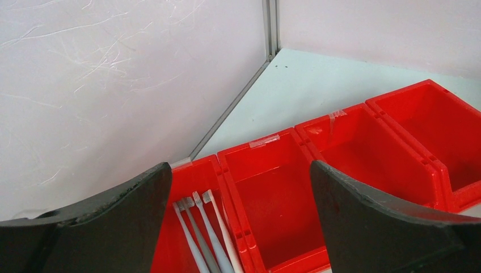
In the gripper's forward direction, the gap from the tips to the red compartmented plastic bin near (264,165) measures 136 millimeters.
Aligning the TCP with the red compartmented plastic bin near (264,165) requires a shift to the right.
